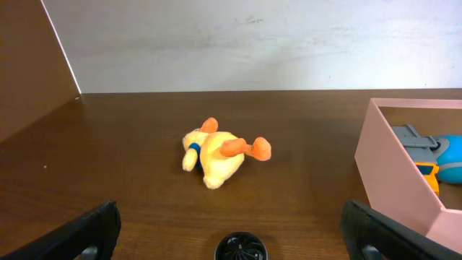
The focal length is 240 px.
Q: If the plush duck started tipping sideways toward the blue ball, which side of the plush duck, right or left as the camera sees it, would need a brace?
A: right
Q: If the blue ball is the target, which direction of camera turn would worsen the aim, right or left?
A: left
